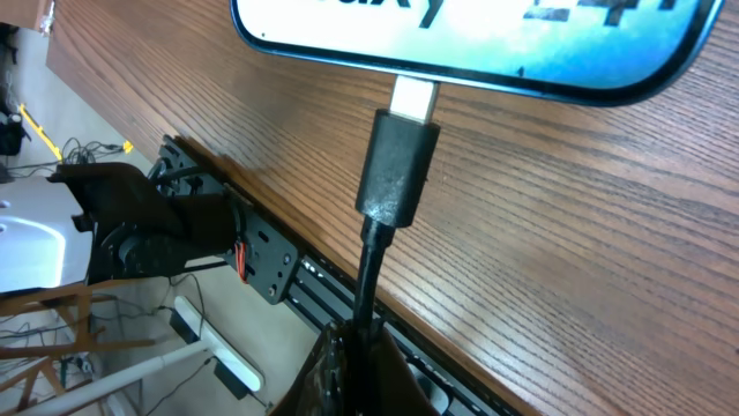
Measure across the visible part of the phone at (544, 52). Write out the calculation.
True span: about 6.4 cm
Endpoints: (269, 52), (696, 52)
Span in pixels = 696 - 269 = 427 px
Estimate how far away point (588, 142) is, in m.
0.245
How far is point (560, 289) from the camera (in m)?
0.260
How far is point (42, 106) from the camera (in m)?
2.644
